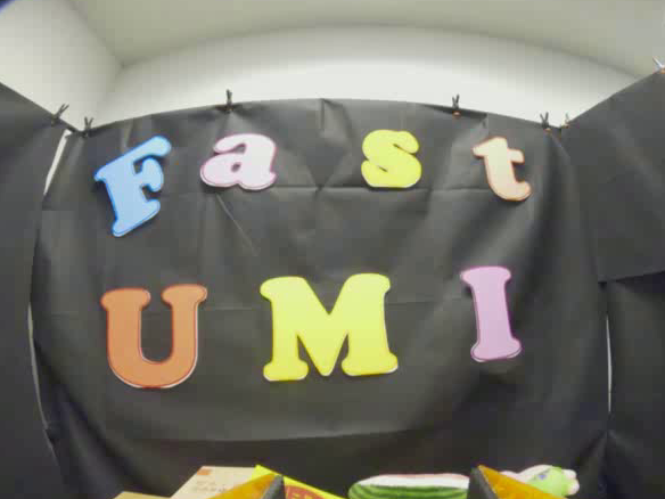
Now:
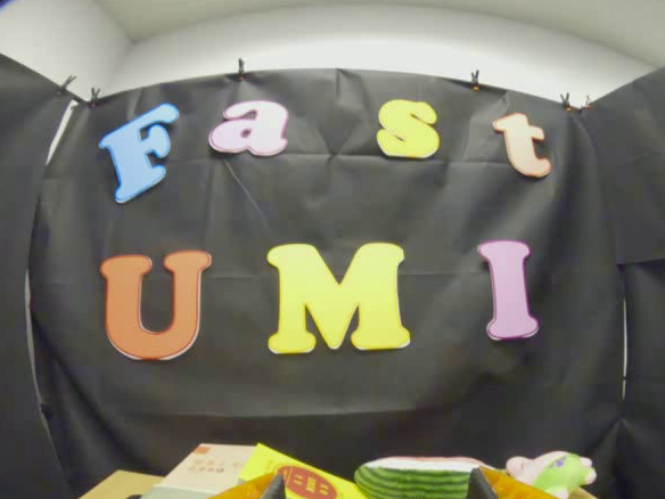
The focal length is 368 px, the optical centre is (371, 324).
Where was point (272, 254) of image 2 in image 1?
[265, 287]
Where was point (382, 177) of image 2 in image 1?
[367, 208]
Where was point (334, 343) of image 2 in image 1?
[325, 370]
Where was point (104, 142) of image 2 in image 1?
[99, 175]
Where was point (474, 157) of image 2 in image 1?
[455, 185]
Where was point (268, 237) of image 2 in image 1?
[260, 270]
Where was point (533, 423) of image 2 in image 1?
[520, 439]
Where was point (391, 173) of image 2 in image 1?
[375, 204]
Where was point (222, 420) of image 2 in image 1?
[222, 445]
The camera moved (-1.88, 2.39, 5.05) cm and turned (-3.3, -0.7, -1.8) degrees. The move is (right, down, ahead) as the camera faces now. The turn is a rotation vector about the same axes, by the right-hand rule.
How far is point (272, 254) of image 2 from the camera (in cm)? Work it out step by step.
Same point in image 1: (265, 287)
Lens distortion: too large to triangulate
Depth ≈ 89.5 cm
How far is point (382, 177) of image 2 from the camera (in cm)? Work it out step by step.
Same point in image 1: (367, 208)
Lens distortion: too large to triangulate
Depth ≈ 92.8 cm
